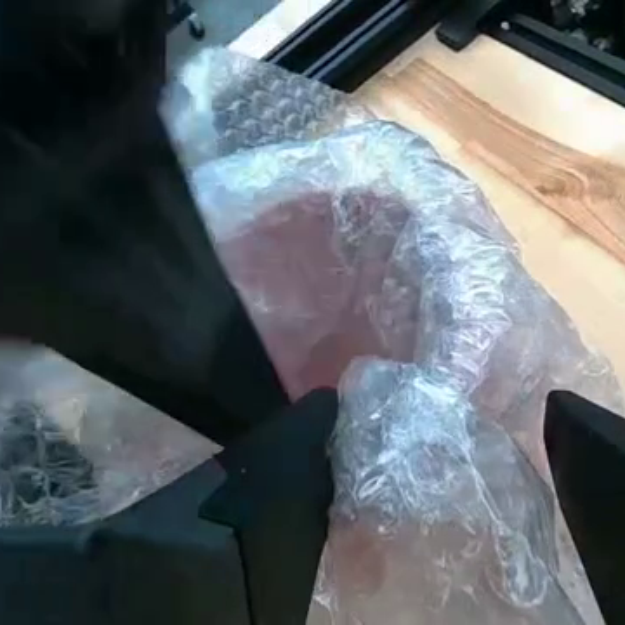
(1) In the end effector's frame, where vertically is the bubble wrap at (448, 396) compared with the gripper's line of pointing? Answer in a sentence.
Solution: In the gripper's own frame, the bubble wrap at (448, 396)'s up/down displacement from the approach line is 0.7 cm up.
